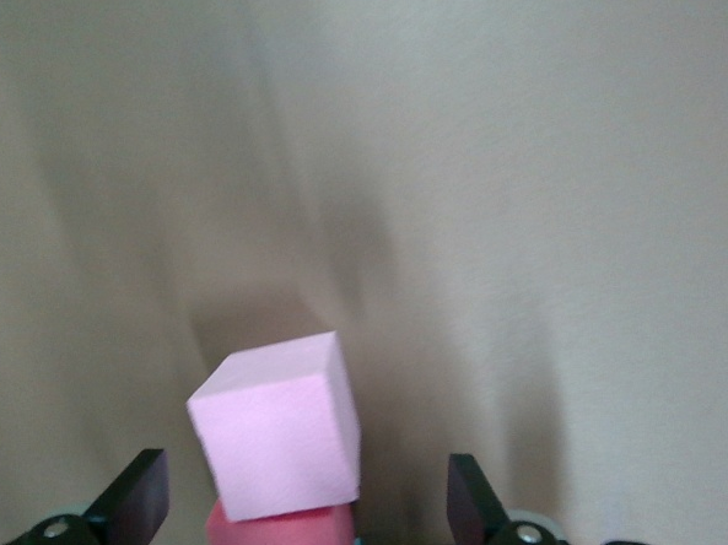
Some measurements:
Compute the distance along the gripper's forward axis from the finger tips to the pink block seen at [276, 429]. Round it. about 0.03 m
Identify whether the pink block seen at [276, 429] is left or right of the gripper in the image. left
